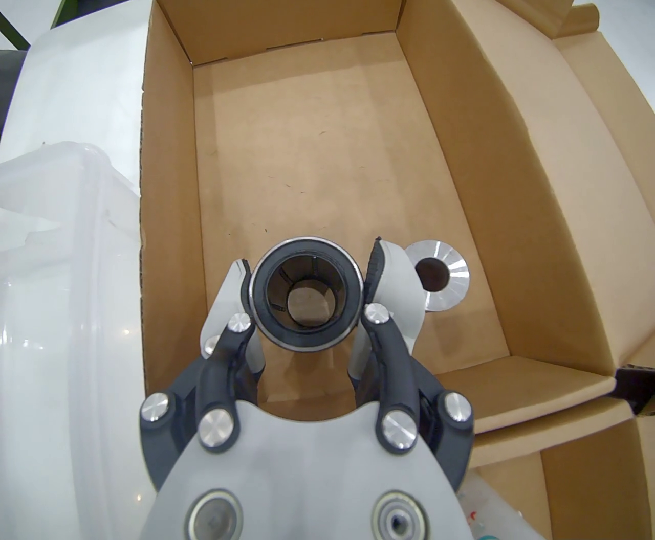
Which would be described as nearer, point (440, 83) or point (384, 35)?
point (440, 83)

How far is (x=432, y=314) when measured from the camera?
0.168 metres

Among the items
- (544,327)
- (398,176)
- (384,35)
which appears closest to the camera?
(544,327)

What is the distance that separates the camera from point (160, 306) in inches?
4.78

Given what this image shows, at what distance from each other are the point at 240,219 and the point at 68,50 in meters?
0.330

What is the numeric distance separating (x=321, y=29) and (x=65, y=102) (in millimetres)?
276

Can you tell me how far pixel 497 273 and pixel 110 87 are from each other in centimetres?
39.3

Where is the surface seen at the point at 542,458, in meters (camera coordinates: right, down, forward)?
(0.147, 0.132, 0.142)

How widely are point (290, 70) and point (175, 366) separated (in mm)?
256

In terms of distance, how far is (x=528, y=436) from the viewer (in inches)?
3.56

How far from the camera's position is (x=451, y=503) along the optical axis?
0.146 ft

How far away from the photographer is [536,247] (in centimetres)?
12.9

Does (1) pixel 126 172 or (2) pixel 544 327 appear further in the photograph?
(1) pixel 126 172

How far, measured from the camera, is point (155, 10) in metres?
0.168

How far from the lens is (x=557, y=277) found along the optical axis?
119 millimetres

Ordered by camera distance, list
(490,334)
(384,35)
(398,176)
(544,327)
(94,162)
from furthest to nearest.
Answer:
(384,35), (398,176), (490,334), (544,327), (94,162)

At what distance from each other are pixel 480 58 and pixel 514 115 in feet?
0.153

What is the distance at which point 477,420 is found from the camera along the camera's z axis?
0.310 ft

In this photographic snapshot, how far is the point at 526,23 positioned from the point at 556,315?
0.964 ft

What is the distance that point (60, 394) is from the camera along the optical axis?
0.167 meters

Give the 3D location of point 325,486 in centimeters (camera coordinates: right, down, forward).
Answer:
(0.1, 4.7, 4.8)

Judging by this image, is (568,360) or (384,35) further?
(384,35)

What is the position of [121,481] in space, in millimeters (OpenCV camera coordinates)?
(-138, 156, 153)
